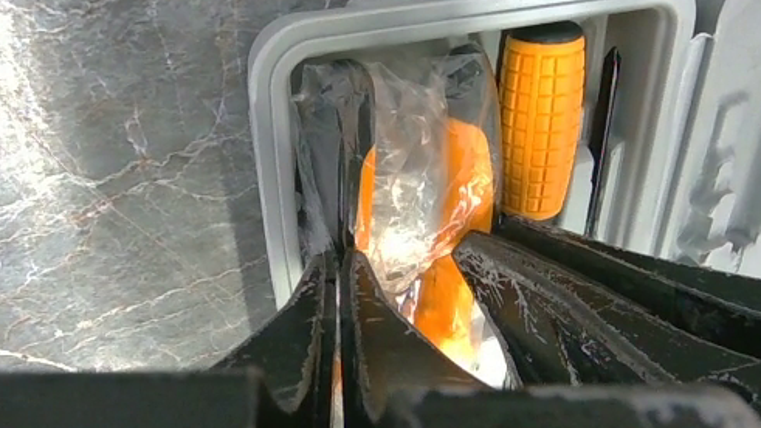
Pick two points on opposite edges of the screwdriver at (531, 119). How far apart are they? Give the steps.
Physical size ~ 2.1 cm
Opposite edges: (502, 118), (580, 121)
Size in pixels = sqrt((580 - 502)**2 + (121 - 118)**2) = 78 px
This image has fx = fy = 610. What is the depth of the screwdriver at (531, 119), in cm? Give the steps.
Distance = focal length * physical size / size in pixels = 610 * 2.1 / 78 = 16.4 cm
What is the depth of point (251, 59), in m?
0.142
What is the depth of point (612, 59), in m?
0.183
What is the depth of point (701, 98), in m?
0.187
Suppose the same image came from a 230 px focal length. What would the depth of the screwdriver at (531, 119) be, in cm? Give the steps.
Distance = focal length * physical size / size in pixels = 230 * 2.1 / 78 = 6.2 cm
